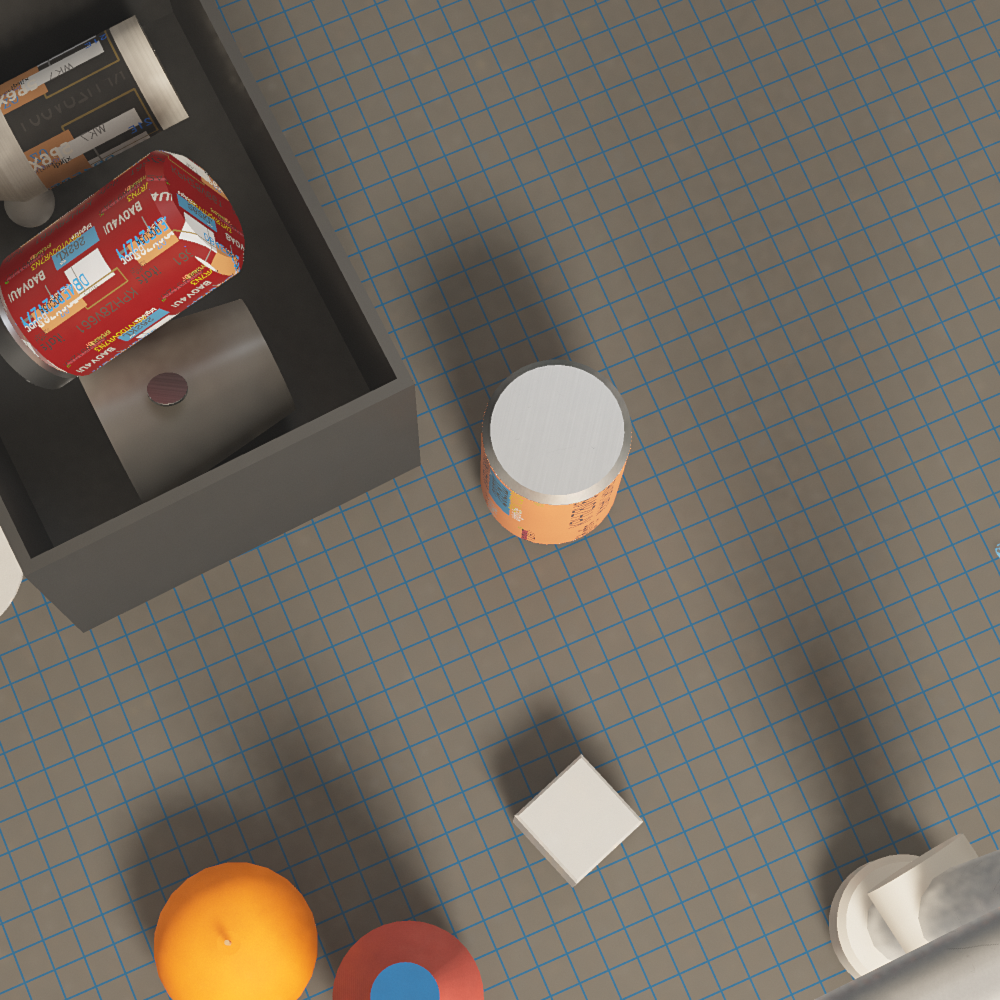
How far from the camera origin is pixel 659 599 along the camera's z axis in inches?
48.98

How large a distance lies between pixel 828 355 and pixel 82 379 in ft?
1.319

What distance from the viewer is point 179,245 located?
1090 mm

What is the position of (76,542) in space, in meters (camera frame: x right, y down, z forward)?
(-0.194, 0.020, 1.073)

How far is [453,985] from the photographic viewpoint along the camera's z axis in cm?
104.4

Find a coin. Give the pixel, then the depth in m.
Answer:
[167,389], 1.166 m

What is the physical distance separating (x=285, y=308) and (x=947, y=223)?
36.7 centimetres

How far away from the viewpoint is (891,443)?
4.147 ft

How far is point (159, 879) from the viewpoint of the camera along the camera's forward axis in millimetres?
1209

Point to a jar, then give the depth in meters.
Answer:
(116, 269), 1.100 meters

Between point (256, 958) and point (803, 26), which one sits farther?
point (803, 26)

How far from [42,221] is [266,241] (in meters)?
0.121

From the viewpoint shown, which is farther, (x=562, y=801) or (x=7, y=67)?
(x=7, y=67)

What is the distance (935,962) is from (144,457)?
2.123ft

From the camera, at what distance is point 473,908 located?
1.209 metres

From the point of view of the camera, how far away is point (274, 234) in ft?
4.199

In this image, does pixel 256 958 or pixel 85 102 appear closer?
pixel 256 958

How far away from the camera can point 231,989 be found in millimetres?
1130

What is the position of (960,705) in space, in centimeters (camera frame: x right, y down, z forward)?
(24.3, 10.9, 123.5)
